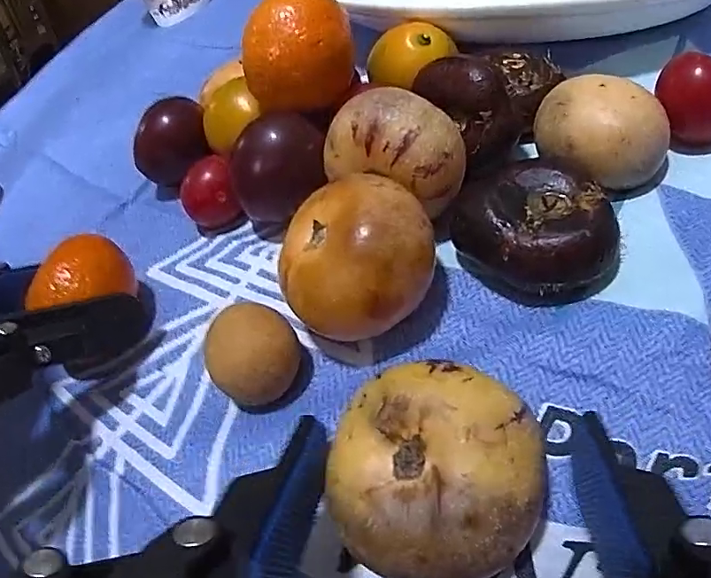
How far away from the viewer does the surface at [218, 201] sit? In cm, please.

approx. 19.7 cm

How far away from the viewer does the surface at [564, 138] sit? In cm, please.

approx. 15.2 cm

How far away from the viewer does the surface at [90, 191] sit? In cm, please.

approx. 26.7 cm

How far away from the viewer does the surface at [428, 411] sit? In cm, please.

approx. 9.8 cm

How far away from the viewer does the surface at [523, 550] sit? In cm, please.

approx. 10.3 cm

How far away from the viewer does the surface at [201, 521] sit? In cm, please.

approx. 8.0 cm

